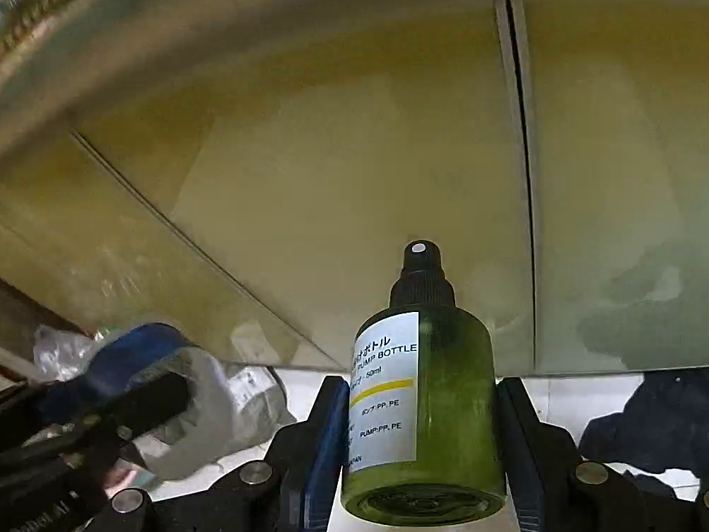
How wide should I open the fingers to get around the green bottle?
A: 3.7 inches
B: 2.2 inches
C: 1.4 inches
C
